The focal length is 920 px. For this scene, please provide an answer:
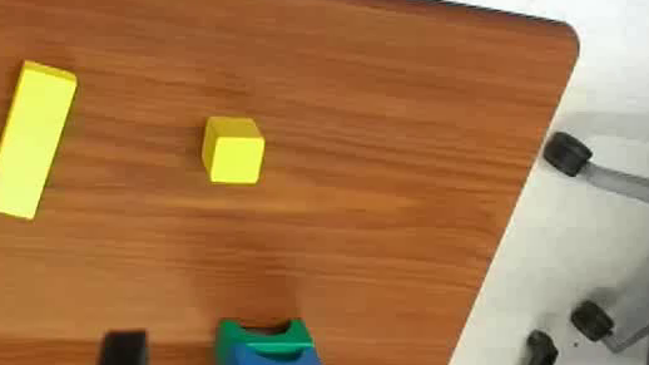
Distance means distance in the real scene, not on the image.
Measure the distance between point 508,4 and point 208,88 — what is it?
861 millimetres

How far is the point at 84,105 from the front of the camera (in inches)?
20.75

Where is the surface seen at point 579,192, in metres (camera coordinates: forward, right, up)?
(1.507, 0.403, -0.018)

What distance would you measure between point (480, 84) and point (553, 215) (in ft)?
3.234

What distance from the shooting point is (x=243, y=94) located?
21.59 inches

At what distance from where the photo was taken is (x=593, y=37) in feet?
4.530

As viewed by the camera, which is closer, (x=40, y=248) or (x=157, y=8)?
(x=157, y=8)

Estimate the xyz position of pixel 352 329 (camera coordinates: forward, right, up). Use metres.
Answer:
(0.652, 0.020, -0.105)

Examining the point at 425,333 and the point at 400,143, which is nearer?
the point at 400,143

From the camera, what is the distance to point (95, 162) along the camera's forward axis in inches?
21.45

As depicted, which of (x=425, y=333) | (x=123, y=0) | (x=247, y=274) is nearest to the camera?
(x=123, y=0)

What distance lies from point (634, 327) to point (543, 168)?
385 mm

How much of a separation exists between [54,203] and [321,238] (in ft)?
0.572

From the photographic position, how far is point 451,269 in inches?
25.28

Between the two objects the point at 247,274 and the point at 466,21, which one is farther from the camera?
the point at 247,274

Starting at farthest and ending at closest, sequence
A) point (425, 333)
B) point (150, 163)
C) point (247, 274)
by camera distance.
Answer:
point (425, 333)
point (247, 274)
point (150, 163)

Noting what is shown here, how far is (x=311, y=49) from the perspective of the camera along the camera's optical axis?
54.4 cm

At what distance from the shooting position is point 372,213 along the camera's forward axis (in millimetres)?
608

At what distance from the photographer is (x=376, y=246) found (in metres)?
0.622

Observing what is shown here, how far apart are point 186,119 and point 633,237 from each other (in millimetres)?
1199

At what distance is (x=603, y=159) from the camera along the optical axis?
58.68 inches

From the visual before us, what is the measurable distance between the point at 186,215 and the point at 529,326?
3.809 ft

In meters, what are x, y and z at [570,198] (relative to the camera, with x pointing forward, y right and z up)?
(1.509, 0.390, -0.028)
